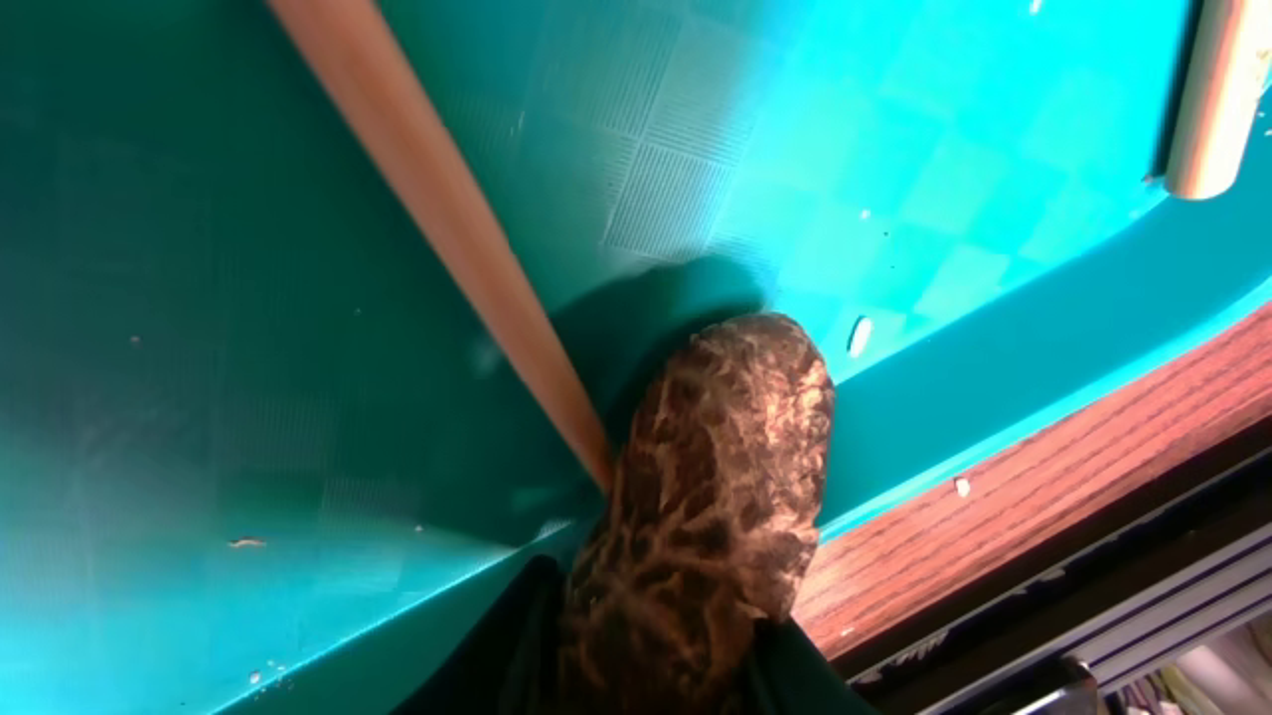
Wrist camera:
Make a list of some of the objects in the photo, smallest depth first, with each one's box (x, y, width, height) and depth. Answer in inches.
1. wooden stick: [270, 0, 342, 491], 2.1 in
2. teal plastic tray: [0, 0, 1272, 715], 2.9 in
3. wooden stick: [1165, 0, 107, 201], 3.1 in

